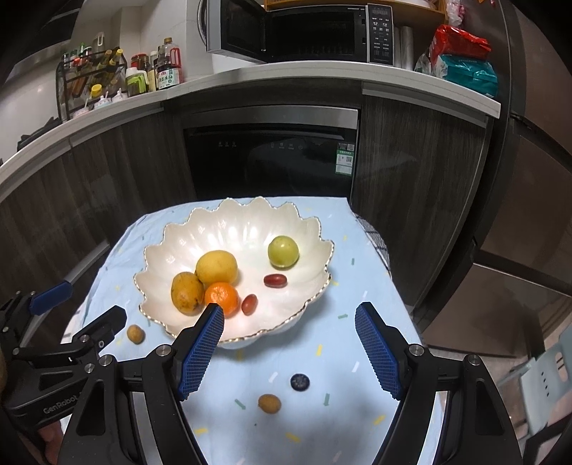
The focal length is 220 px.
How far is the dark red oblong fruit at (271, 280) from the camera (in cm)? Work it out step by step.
True size ~ 3.3 cm
Endpoints: (263, 280), (286, 280)
Apparent size = 286 - 263 = 23 px
Depth = focal length * true size / apparent size = 220 * 3.3 / 23 = 31.6 cm
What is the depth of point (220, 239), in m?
0.384
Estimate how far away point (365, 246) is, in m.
0.376
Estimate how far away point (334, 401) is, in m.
0.191
